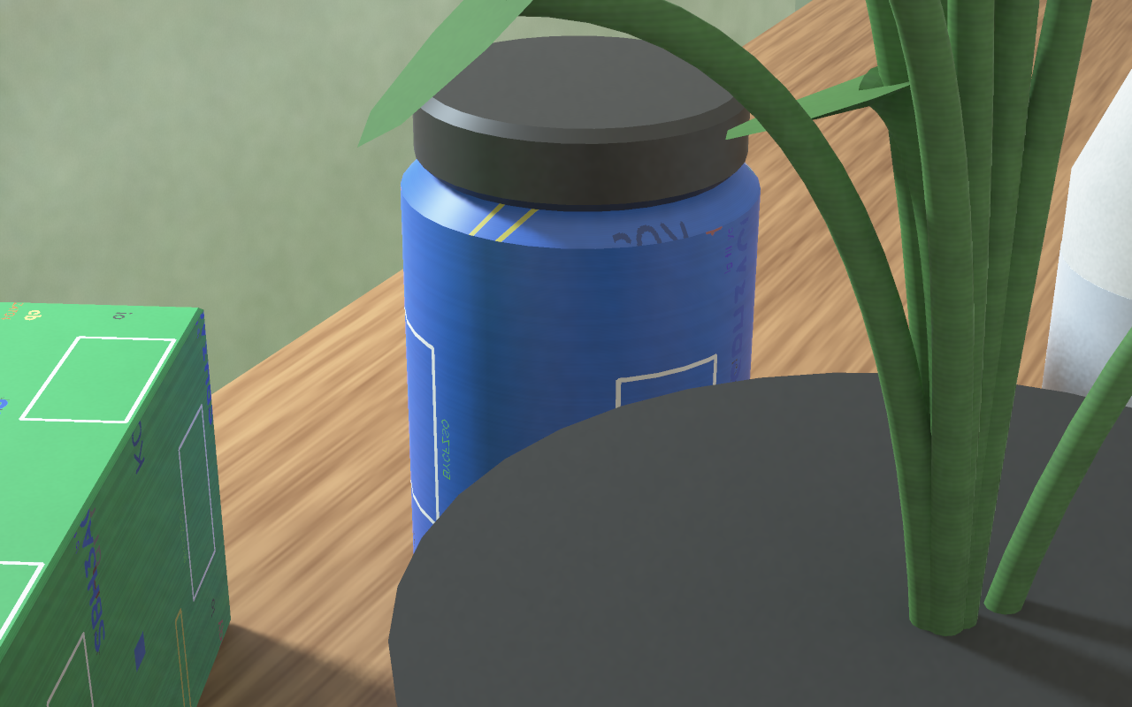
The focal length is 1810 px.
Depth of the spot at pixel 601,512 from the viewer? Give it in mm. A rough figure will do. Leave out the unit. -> 212
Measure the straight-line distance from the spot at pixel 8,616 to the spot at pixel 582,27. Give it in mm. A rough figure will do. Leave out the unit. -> 939
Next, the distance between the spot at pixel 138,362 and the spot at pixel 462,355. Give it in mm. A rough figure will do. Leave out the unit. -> 59
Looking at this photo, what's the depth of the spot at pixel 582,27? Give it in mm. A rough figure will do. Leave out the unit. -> 1155
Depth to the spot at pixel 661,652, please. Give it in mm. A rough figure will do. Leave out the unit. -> 187
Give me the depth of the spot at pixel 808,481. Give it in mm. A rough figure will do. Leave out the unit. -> 219
